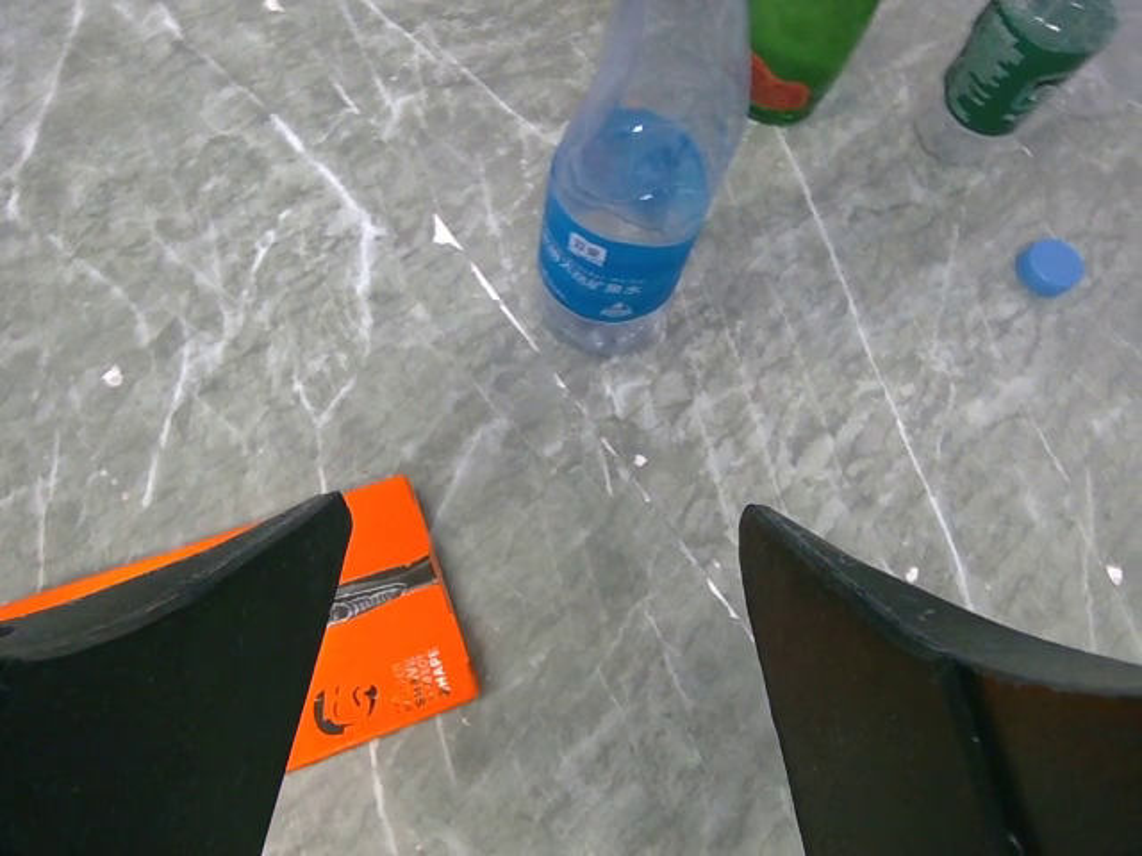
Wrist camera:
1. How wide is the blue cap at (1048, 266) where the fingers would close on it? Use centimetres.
3.4 cm
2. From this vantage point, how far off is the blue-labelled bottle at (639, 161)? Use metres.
0.226 m
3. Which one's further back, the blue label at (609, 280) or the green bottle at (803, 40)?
the green bottle
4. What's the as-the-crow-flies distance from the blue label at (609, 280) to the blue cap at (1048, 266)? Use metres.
0.278 m
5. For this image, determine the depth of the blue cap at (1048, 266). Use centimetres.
39.1 cm
